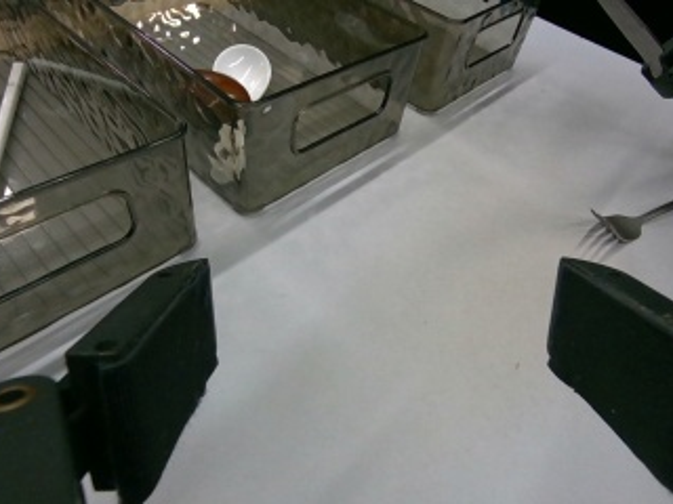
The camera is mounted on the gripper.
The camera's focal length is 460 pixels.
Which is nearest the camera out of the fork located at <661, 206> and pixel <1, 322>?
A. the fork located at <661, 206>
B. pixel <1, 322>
B.
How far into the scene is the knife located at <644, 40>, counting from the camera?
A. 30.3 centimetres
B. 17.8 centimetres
A.
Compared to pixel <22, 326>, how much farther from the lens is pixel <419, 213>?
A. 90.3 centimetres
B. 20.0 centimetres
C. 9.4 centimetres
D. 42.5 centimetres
C.
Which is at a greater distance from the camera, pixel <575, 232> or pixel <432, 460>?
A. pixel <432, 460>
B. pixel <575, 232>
B.
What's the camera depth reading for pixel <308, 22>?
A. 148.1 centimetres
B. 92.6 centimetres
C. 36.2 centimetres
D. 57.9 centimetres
C.
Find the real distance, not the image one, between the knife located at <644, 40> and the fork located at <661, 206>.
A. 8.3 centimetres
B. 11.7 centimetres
B.
